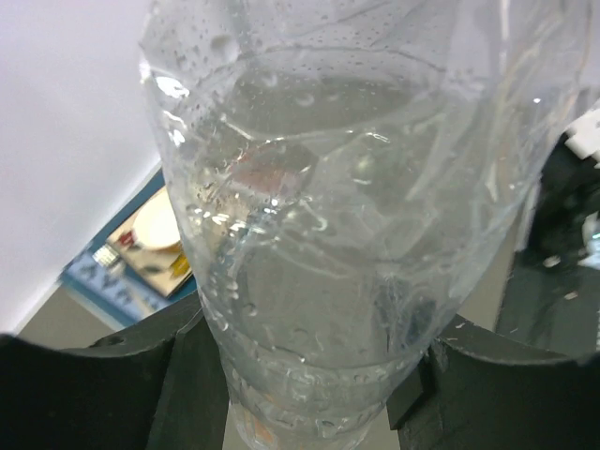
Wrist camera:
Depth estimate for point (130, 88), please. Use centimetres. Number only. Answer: 73.0
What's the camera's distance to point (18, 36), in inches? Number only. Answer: 21.6
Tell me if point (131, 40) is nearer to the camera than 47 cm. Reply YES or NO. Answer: NO
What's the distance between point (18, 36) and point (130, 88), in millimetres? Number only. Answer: 199
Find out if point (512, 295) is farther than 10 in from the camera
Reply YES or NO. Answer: YES
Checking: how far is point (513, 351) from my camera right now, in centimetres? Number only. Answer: 6.9
